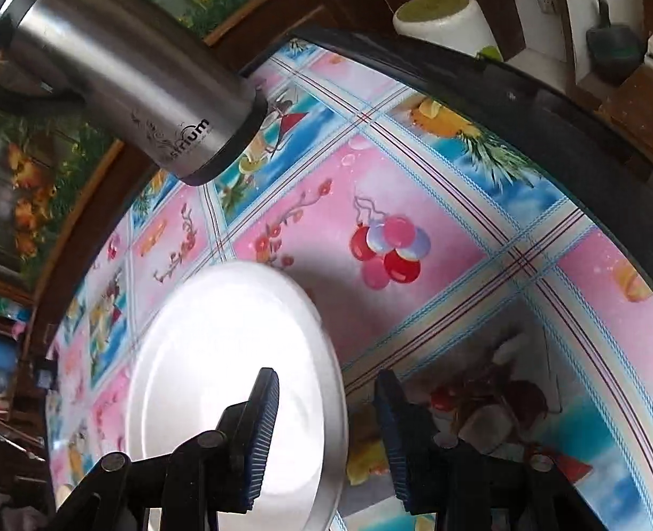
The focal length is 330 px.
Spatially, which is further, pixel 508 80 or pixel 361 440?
pixel 508 80

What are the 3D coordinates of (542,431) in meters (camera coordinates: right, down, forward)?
(0.086, 0.063, 0.097)

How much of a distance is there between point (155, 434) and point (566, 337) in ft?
0.719

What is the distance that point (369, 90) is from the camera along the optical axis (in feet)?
0.766

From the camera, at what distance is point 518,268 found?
12.9 centimetres

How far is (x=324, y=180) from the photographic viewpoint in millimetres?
217

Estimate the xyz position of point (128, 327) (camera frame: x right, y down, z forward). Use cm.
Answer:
(-21.0, 6.1, 29.9)

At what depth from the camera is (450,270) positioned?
5.78 inches

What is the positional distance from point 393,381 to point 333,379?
22 millimetres

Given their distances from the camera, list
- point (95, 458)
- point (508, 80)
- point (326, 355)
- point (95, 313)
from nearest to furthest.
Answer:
point (326, 355) → point (508, 80) → point (95, 458) → point (95, 313)

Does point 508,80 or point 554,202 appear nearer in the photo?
point 554,202

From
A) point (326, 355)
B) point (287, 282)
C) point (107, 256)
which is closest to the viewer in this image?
point (326, 355)

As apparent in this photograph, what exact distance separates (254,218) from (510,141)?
0.595 ft

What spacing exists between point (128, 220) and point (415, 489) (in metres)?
0.475

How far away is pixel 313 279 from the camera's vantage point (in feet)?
0.617

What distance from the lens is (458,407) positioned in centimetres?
12.0

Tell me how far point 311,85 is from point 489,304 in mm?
256

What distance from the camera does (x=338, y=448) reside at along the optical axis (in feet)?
0.292

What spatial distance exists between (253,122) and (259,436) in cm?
27.5

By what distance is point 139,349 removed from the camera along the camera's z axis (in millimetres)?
271

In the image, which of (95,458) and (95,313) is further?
(95,313)

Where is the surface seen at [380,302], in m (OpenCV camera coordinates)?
(0.026, 0.018, 0.160)

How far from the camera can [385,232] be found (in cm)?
17.4
